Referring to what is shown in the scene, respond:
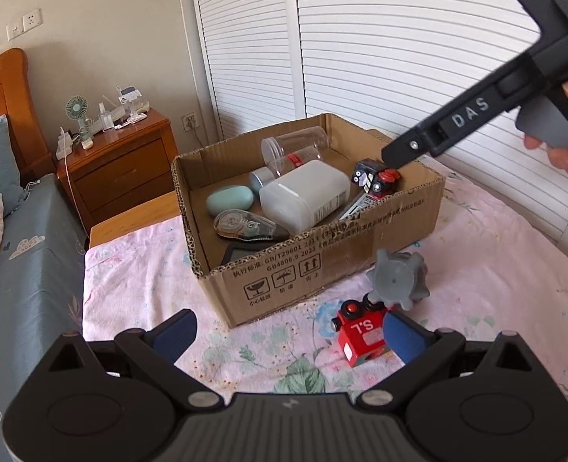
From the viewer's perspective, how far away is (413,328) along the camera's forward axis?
0.105 meters

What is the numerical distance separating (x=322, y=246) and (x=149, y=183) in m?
1.033

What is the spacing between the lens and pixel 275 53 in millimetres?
830

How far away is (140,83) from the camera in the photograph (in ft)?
3.846

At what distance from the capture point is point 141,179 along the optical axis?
1.046 m

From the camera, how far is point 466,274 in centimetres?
26.7

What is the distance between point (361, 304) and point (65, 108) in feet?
4.180

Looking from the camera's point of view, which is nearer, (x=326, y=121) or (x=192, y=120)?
(x=326, y=121)

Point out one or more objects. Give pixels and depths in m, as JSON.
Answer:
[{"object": "mint case", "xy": [230, 200], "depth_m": 0.348}, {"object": "white plastic container", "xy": [305, 198], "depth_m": 0.296}, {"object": "tape dispenser", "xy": [242, 224], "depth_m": 0.318}, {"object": "cardboard box", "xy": [333, 262], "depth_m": 0.257}, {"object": "red toy train", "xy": [363, 333], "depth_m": 0.210}]

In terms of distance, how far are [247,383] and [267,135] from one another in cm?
33.6

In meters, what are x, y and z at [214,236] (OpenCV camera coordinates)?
(-0.079, 0.006, 0.328)

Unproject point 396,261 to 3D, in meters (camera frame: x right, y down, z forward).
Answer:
(0.084, 0.022, 0.210)

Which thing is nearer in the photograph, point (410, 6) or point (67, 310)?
point (410, 6)

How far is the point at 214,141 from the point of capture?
1564 mm

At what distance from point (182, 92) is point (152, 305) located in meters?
1.368

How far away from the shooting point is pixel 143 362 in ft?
0.235

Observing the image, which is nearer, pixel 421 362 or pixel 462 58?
pixel 421 362

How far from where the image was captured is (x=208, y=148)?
399 mm
